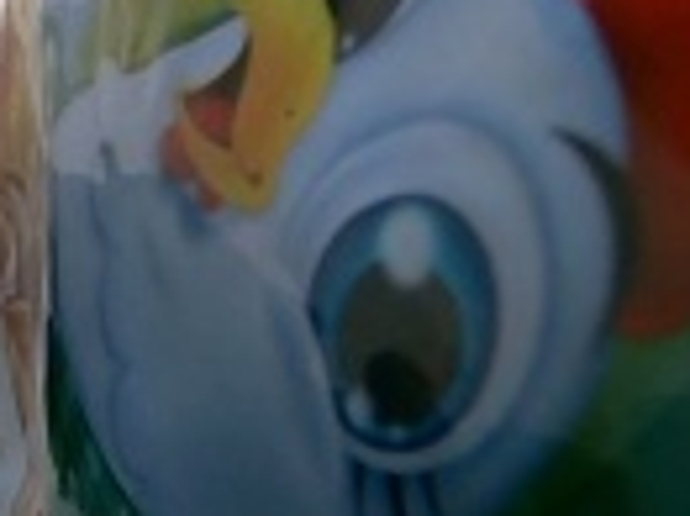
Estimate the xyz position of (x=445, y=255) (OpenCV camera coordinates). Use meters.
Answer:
(0.004, 0.000, 0.055)

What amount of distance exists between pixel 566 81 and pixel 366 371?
0.017 meters

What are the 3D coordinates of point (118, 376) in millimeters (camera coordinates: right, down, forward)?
(-14, 7, 71)

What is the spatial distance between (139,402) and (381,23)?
0.028m

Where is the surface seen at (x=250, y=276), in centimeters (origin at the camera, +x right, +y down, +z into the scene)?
(-0.5, 0.1, 6.3)

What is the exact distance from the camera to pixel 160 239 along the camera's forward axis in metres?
0.068

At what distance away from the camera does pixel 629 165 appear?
0.169 ft

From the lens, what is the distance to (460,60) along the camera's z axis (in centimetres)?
5.5

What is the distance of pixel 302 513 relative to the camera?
62mm

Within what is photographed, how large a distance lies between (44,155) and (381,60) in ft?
0.104

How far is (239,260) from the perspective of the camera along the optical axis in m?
0.063

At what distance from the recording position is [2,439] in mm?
96

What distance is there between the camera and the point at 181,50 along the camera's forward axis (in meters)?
0.068

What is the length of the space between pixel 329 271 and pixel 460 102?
0.011 metres

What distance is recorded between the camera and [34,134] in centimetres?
8.1

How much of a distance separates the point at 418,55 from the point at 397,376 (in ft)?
0.051

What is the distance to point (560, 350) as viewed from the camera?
0.053 meters
